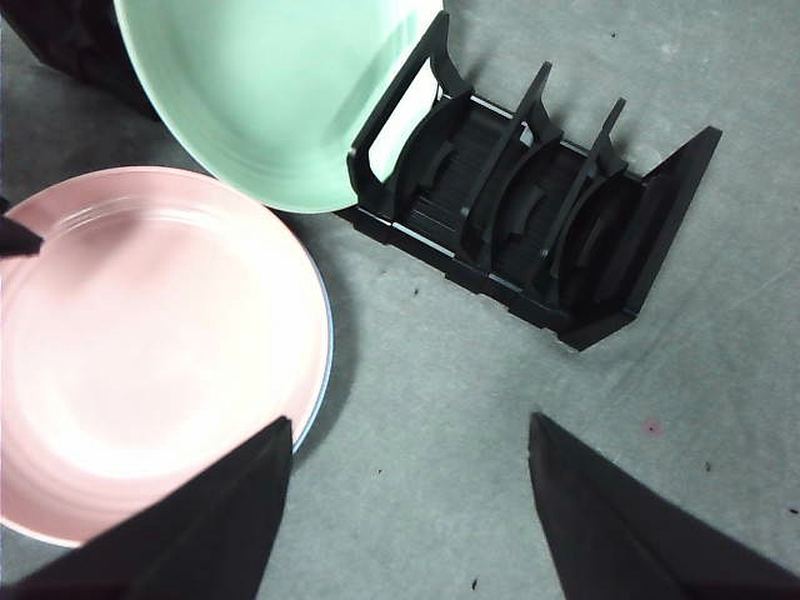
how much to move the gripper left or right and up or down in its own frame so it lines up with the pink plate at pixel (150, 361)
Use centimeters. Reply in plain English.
To center the pink plate at pixel (150, 361) on the tool axis, the gripper moves 14.8 cm to the left and 7.8 cm down.
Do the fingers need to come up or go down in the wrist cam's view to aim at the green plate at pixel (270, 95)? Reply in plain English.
Should be up.
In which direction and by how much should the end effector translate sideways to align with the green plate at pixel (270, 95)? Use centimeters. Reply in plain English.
Roughly 7.6 cm to the left for the green plate at pixel (270, 95).
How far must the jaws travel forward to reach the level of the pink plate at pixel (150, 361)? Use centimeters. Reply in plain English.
About 18.3 cm, forward only.
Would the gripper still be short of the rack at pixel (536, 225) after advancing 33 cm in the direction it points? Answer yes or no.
no
